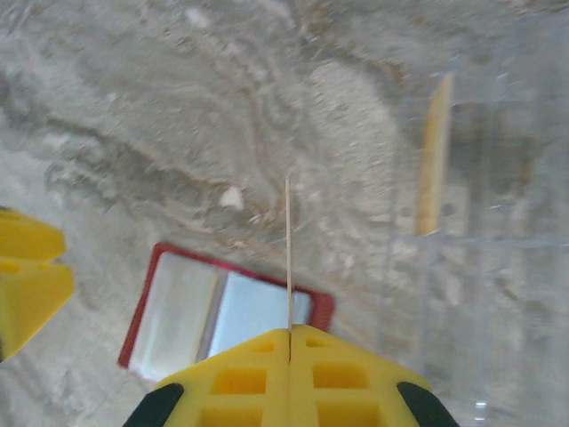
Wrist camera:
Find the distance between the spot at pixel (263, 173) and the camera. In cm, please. 27.2 cm
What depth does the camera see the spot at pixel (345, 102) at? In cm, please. 25.8 cm
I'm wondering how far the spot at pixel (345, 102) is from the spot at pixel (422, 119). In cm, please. 5.7 cm
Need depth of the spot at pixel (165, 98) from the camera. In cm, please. 31.9 cm
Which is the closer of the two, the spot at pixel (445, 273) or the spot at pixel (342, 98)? The spot at pixel (445, 273)
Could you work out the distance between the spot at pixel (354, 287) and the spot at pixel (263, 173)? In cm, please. 11.0 cm
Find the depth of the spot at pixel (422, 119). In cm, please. 23.6 cm
